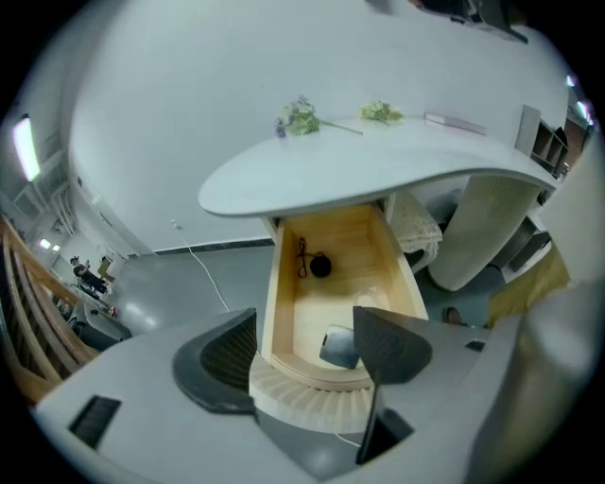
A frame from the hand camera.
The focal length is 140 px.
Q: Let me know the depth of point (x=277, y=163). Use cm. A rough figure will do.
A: About 22 cm.
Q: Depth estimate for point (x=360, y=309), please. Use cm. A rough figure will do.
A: Depth: 8 cm.
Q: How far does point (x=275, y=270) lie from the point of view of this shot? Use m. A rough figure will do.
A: Somewhere near 0.24 m.
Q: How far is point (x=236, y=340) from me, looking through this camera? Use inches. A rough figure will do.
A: 2 in or so.
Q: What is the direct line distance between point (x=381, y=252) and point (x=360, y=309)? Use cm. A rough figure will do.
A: It's about 22 cm.
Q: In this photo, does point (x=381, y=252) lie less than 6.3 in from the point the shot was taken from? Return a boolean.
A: false
